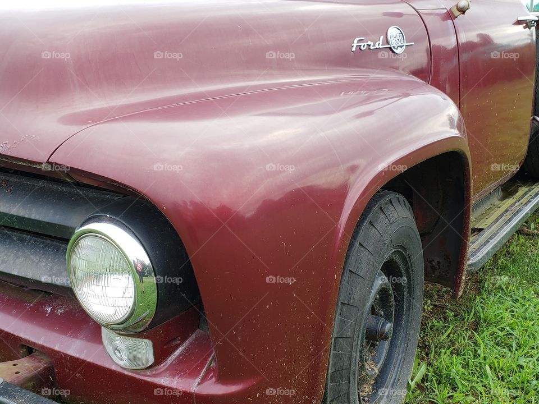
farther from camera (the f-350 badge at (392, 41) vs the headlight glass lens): the f-350 badge
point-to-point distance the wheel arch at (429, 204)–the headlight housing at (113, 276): 1.13 m
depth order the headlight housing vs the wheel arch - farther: the wheel arch
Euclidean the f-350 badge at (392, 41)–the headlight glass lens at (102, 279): 1.15 m
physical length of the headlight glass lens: 0.18 m
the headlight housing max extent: 0.23 m
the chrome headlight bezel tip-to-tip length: 0.22 m
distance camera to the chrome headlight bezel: 1.56 m
